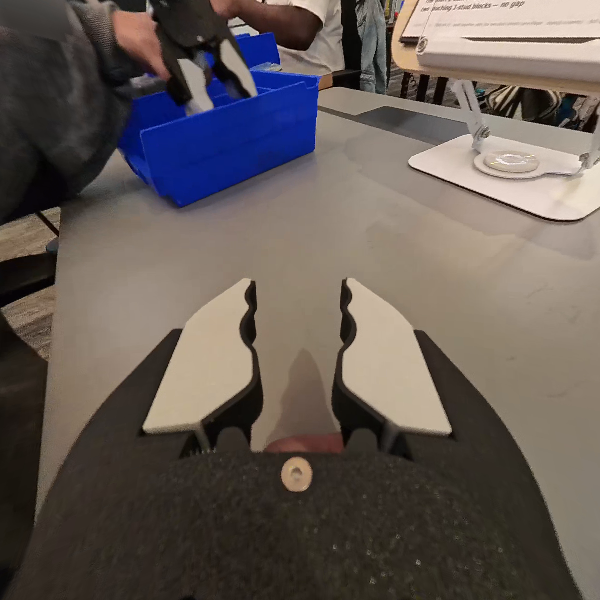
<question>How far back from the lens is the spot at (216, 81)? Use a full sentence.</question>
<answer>From where the picture was taken, the spot at (216, 81) is about 18.5 inches away.</answer>
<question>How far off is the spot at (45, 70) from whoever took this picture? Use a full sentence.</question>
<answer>The picture puts the spot at (45, 70) at a depth of 11.7 inches.</answer>
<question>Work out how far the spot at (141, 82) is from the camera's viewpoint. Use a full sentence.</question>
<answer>In this image, the depth of the spot at (141, 82) is roughly 23.5 inches.</answer>
